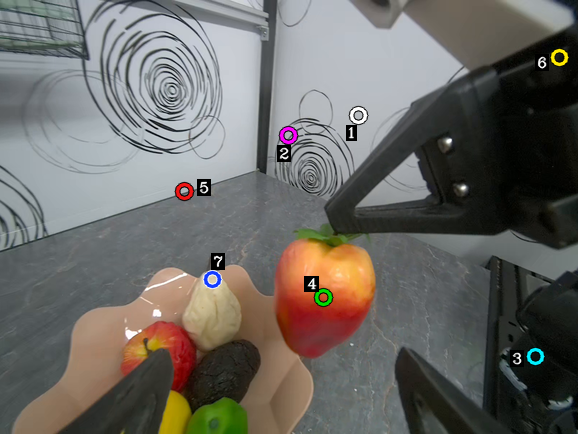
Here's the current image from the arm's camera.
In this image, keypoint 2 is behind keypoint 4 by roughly 27.6 in.
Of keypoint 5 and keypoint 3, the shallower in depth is keypoint 3.
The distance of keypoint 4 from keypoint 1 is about 25.0 in.
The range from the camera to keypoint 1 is 26.0 in.
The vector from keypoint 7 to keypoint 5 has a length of 20.2 in.
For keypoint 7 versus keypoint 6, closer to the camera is keypoint 6.
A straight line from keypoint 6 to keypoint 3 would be 14.2 in long.
